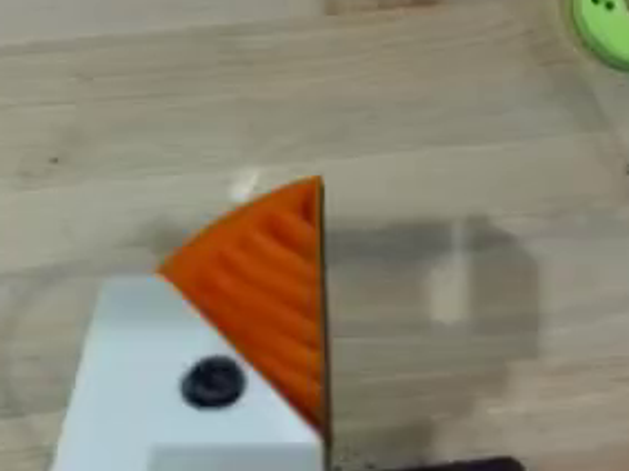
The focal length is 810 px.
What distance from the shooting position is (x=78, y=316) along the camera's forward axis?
0.495m

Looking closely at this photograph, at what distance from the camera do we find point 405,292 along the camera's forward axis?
505mm

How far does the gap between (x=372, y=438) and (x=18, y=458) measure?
21.3cm

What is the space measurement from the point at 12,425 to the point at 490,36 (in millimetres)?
382

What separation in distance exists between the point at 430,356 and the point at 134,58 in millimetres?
262

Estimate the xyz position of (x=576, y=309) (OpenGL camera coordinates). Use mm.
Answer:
(165, -47, -510)

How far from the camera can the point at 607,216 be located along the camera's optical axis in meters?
0.513

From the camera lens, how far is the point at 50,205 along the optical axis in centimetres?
49.8

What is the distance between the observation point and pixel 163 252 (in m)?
0.500

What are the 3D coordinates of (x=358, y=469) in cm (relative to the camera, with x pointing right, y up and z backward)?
(2.7, -14.3, -50.0)

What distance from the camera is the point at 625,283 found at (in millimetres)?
512

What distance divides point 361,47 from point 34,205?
22.6 cm

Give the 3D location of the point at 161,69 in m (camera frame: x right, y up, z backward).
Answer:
(-0.096, 0.104, -0.505)

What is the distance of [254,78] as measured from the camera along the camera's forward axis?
19.97 inches

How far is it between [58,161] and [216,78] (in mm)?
110

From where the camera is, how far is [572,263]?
1.677 ft

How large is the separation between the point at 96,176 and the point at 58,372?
0.121m

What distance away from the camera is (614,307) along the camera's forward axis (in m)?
0.511
